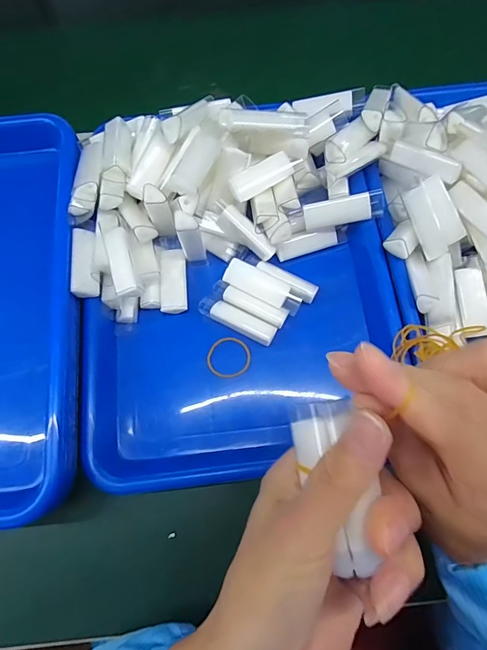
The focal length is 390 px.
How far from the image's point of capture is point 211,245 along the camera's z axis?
344 millimetres

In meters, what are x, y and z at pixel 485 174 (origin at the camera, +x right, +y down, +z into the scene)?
(0.182, -0.114, 0.293)

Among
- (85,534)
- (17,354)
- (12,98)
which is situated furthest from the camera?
(12,98)

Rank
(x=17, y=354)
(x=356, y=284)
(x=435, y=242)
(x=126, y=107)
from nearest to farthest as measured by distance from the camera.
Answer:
(x=435, y=242), (x=356, y=284), (x=17, y=354), (x=126, y=107)

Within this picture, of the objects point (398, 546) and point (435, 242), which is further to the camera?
point (435, 242)

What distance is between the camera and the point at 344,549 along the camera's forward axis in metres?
0.17

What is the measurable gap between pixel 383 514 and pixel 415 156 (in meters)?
0.27

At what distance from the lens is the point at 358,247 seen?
34.3 centimetres

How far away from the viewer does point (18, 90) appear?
1004mm

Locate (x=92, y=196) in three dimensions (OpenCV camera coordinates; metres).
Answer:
(-0.121, -0.103, 0.305)

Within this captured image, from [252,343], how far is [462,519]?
187 millimetres

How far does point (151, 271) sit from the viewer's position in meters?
0.32

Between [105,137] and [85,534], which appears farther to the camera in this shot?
[85,534]

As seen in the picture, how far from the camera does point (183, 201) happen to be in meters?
0.30

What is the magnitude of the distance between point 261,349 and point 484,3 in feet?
2.73

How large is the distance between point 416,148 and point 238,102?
0.16 meters

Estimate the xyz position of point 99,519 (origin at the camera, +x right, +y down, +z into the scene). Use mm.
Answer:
(-229, 308, 622)

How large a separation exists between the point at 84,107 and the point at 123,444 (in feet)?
3.91

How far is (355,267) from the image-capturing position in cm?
34.4

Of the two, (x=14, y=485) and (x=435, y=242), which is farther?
(x=435, y=242)

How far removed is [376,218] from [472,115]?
0.13 meters

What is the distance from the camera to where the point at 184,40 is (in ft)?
3.59

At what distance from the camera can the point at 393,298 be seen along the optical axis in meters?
0.31
